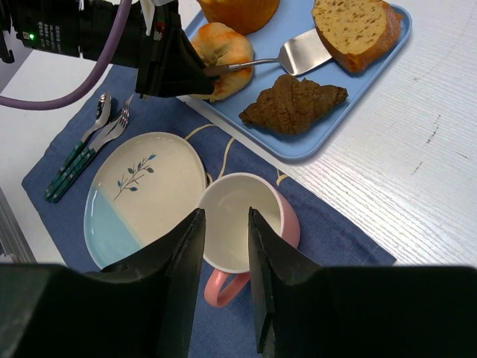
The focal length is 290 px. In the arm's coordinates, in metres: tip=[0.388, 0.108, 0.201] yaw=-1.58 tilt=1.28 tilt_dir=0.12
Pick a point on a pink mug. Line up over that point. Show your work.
Pink mug: pixel (289, 224)
Going straight down, the gripper lands at: (300, 256)
Gap right in the image ≈ 0.007 m (measured in the arm's xy plane; from this camera angle, the point appears left of the landing spot)
Gap up in the image ≈ 0.019 m
Image right, in the arm's axes = (cos(yaw), sin(yaw)) = (cos(-1.58), sin(-1.58)) = (-0.009, -1.000)
Image up, in the arm's axes = (-sin(yaw), cos(yaw)) = (1.000, -0.009)
Move = gap right × image right + gap up × image up = 0.007 × (-0.009, -1.000) + 0.019 × (1.000, -0.009) = (0.019, -0.007) m
Goal = tip + move = (0.388, 0.108) + (0.019, -0.007) = (0.407, 0.101) m
Distance to move = √(0.019² + (-0.007)²) = 0.02025 m
Lined up to begin with (within 0.02 m)? 0.02025 ≥ 0.02, so no
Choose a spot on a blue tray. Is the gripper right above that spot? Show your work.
Blue tray: pixel (328, 134)
Going straight down, the gripper lands at: (300, 256)
Gap right in the image ≈ 0.043 m
Gap up in the image ≈ 0.132 m
Image right, in the arm's axes = (cos(yaw), sin(yaw)) = (cos(-1.58), sin(-1.58)) = (-0.009, -1.000)
Image up, in the arm's axes = (-sin(yaw), cos(yaw)) = (1.000, -0.009)
Move = gap right × image right + gap up × image up = 0.043 × (-0.009, -1.000) + 0.132 × (1.000, -0.009) = (0.132, -0.044) m
Goal = tip + move = (0.388, 0.108) + (0.132, -0.044) = (0.520, 0.064) m
Distance to move = √(0.132² + (-0.044)²) = 0.139 m
Lined up (within 0.02 m)? 0.139 ≥ 0.02, so no
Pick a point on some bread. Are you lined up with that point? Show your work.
Bread: pixel (358, 26)
Going straight down, the gripper lands at: (300, 256)
Gap right in the image ≈ 0.091 m
Gap up in the image ≈ 0.248 m
Image right, in the arm's axes = (cos(yaw), sin(yaw)) = (cos(-1.58), sin(-1.58)) = (-0.009, -1.000)
Image up, in the arm's axes = (-sin(yaw), cos(yaw)) = (1.000, -0.009)
Move = gap right × image right + gap up × image up = 0.091 × (-0.009, -1.000) + 0.248 × (1.000, -0.009) = (0.247, -0.093) m
Goal = tip + move = (0.388, 0.108) + (0.247, -0.093) = (0.635, 0.015) m
Distance to move = √(0.247² + (-0.093)²) = 0.264 m
Lined up (within 0.02 m)? 0.264 ≥ 0.02, so no
